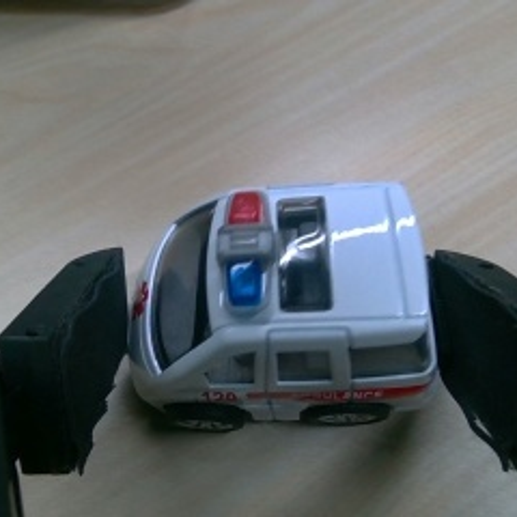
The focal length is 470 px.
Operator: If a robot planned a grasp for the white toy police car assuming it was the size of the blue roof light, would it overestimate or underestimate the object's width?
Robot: underestimate
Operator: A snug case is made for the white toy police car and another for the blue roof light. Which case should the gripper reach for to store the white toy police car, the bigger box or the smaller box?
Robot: the bigger box
